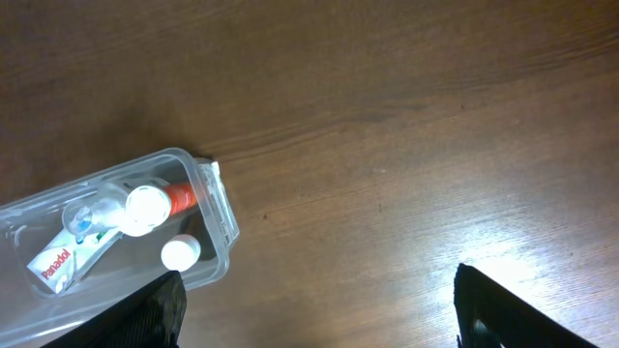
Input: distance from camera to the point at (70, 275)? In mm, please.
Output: Approximately 387 millimeters.
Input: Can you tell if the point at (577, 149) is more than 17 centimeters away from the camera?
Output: yes
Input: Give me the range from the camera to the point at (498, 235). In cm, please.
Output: About 38.0 centimeters from the camera.
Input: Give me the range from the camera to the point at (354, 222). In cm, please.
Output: 38.7 centimeters or so.
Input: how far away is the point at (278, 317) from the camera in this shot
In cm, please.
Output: 40.0 centimeters.
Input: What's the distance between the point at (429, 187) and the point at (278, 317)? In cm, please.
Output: Approximately 25.1 centimeters.
